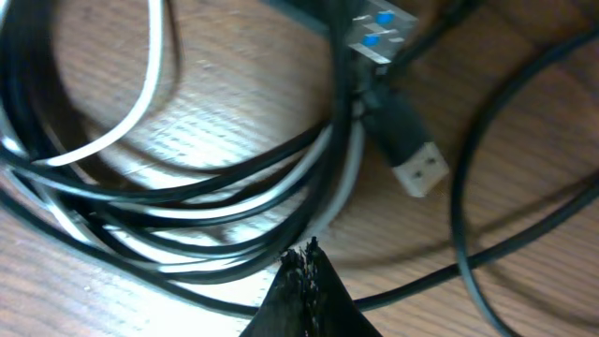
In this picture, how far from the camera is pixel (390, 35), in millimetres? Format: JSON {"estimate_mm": 86}
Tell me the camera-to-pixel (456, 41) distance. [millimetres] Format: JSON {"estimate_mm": 99}
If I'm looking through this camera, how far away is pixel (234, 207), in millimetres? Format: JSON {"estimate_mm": 112}
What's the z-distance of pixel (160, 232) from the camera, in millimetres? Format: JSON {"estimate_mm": 116}
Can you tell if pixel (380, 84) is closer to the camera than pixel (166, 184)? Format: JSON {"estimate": true}
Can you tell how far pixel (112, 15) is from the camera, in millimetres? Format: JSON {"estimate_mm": 98}
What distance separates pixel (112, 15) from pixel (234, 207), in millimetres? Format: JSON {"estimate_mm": 76}
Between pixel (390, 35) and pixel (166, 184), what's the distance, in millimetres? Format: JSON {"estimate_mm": 92}
